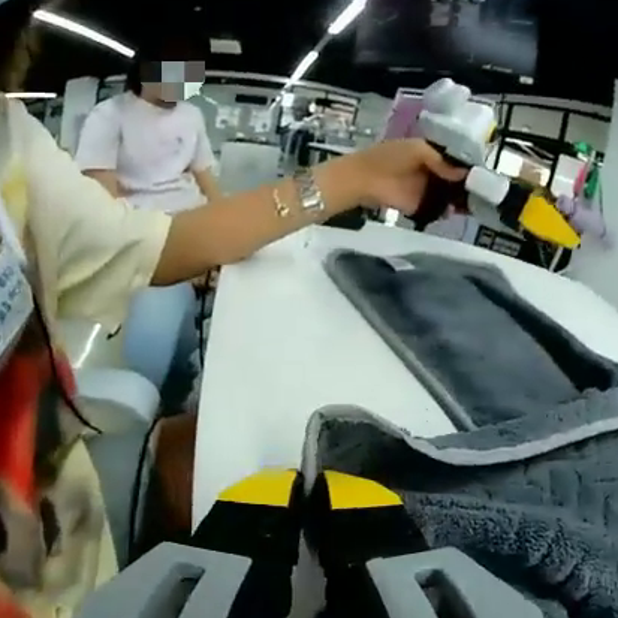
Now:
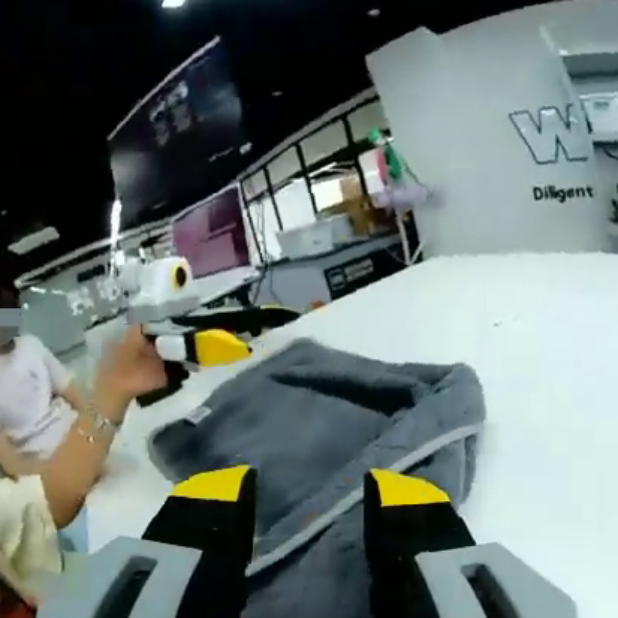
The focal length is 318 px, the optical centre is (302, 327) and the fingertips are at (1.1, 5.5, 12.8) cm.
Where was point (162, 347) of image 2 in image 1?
[476, 178]
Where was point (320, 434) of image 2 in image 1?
[519, 362]
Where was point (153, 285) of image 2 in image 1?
[474, 120]
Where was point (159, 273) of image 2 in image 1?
[484, 115]
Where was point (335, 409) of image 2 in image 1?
[533, 349]
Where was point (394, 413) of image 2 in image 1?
[580, 389]
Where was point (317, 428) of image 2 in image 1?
[516, 354]
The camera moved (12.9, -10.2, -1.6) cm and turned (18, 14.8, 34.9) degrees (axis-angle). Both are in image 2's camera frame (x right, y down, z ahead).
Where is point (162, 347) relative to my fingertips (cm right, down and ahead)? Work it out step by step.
Match in image 1: (476, 178)
Lens distortion: too large to triangulate
Depth ≈ 26.9 cm
Right of the camera ≈ -12.8 cm
Down from the camera ≈ 1.8 cm
From the fingertips = (right, down, depth) − fingertips = (-12.8, 1.8, 26.9) − (1.1, 5.5, 12.8) = (-13.9, -3.7, 14.1) cm
Would closing now pinch that exact spot? no
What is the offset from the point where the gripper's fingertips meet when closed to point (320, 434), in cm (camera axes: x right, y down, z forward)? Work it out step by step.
Match in image 1: (519, 362)
Lens distortion: too large to triangulate
Depth ≈ 31.0 cm
Right of the camera ≈ 1.9 cm
Down from the camera ≈ 10.9 cm
From the fingertips = (right, down, depth) − fingertips = (1.9, 10.9, 31.0) − (1.1, 5.5, 12.8) = (0.8, 5.4, 18.2) cm
Would closing now pinch that exact spot? no
